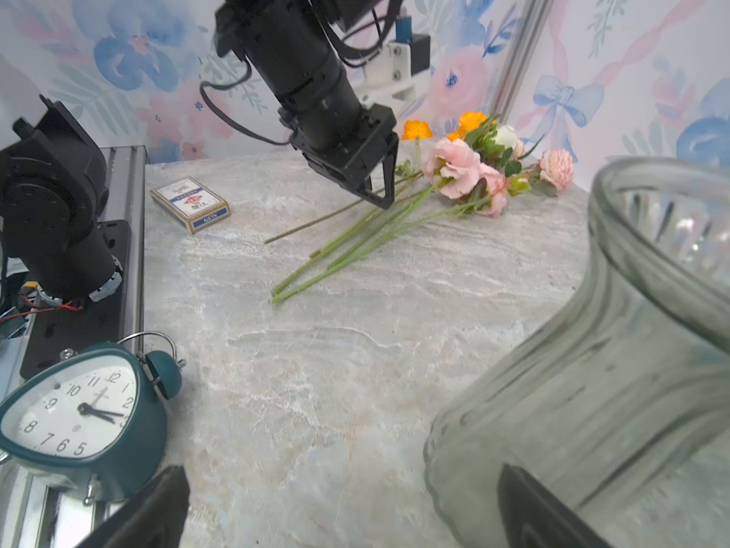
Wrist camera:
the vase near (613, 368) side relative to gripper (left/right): right
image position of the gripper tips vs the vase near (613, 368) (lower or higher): lower
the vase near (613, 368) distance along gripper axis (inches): 1.2
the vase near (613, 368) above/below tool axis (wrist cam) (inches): 0.5 up
